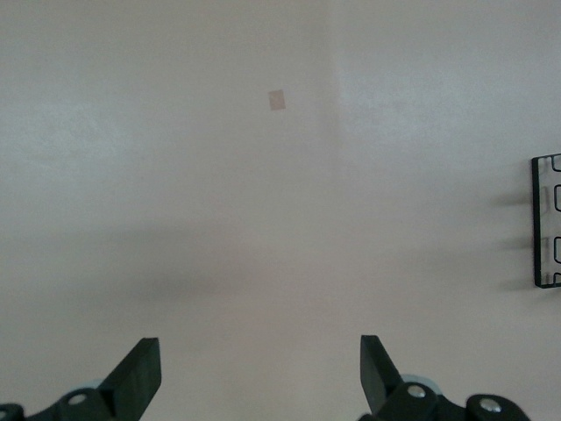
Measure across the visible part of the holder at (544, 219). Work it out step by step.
Actual span ~ 22.8 cm
Opposite edges: (546, 155), (546, 288)
Span in the image = 288 - 155 = 133 px
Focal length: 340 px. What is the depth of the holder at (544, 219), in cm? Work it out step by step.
Depth = focal length * actual span / span in the image = 340 * 22.8 / 133 = 58.3 cm
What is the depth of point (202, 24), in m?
0.52
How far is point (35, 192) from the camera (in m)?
0.55
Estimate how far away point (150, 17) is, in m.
0.52
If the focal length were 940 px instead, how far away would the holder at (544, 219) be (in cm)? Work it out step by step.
Depth = focal length * actual span / span in the image = 940 * 22.8 / 133 = 161.1 cm
